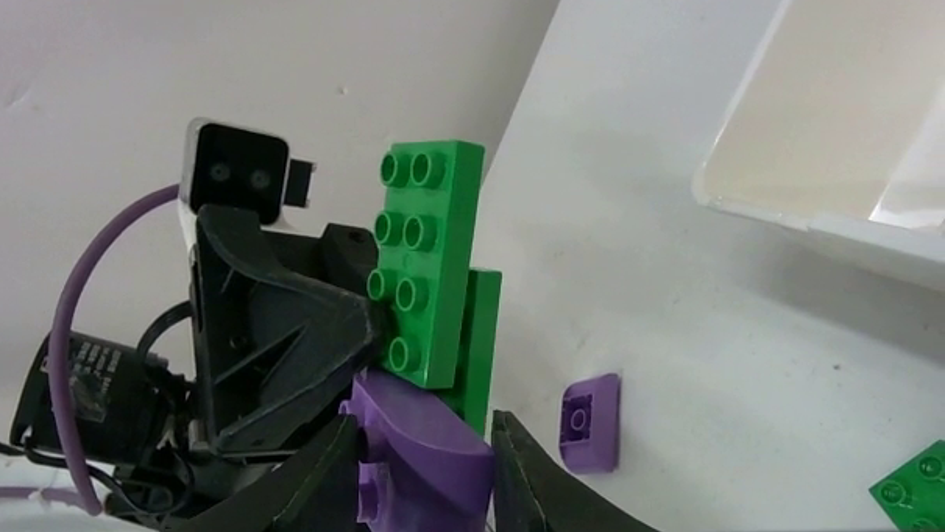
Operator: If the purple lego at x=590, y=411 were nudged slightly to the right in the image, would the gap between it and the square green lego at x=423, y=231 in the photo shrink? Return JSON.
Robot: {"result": "no"}
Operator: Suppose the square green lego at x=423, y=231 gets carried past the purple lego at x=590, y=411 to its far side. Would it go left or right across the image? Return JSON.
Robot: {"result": "right"}
